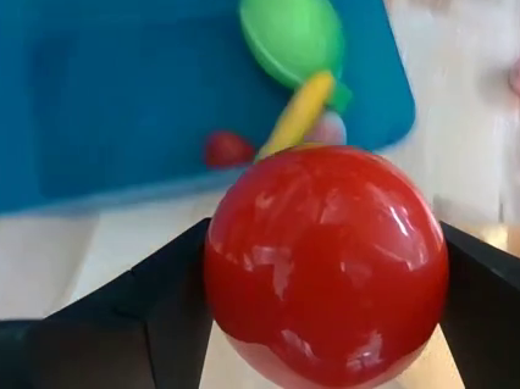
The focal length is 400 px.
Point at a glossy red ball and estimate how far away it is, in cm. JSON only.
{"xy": [324, 264], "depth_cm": 7.3}
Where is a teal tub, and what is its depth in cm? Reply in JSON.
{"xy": [49, 95], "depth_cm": 20.9}
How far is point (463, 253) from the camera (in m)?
0.085
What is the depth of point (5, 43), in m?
0.195
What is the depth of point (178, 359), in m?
0.073
